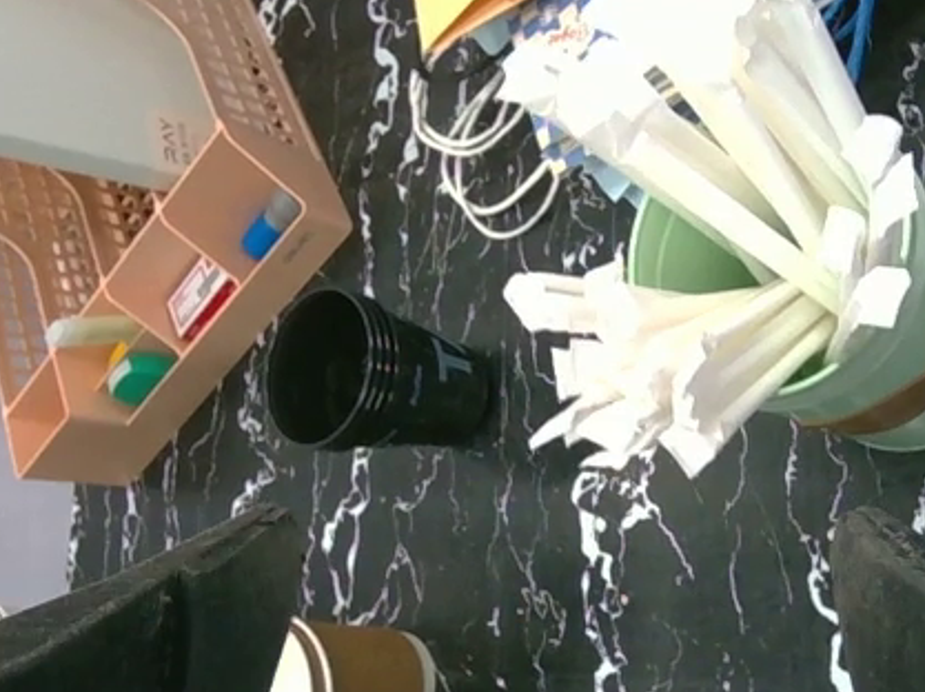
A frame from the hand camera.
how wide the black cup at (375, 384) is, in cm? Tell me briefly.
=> The width across the black cup at (375, 384) works out to 6.9 cm.
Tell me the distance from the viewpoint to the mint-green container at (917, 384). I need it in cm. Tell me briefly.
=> Seen from the camera, the mint-green container at (917, 384) lies at a depth of 34.7 cm.
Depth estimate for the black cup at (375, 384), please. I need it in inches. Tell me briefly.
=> From where the picture was taken, the black cup at (375, 384) is about 19.6 in away.
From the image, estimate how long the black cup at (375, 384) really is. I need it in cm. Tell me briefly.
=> Lengthwise, the black cup at (375, 384) comes in at around 12.6 cm.
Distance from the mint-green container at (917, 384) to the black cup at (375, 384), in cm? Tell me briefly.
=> The distance from the black cup at (375, 384) to the mint-green container at (917, 384) is 27.7 cm.
